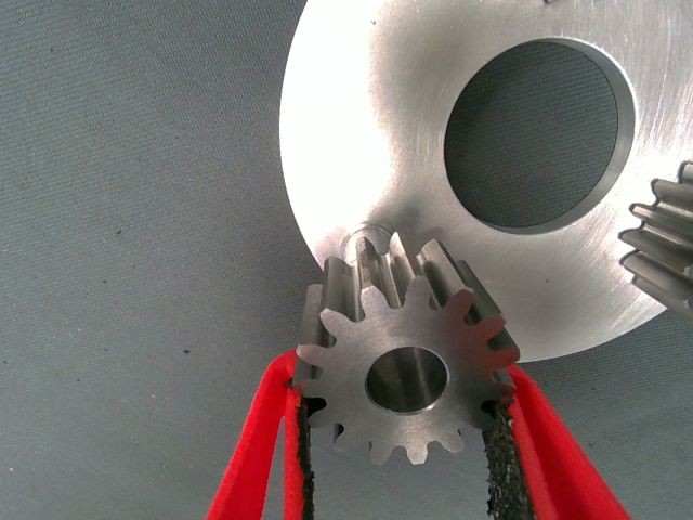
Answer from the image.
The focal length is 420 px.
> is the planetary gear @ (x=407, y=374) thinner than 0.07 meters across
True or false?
true
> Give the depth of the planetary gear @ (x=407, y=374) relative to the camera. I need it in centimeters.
approx. 8.3 centimeters
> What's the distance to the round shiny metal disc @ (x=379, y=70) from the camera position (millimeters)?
approx. 106 millimeters
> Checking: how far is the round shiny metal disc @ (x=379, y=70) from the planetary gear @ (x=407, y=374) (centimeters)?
approx. 7.4 centimeters
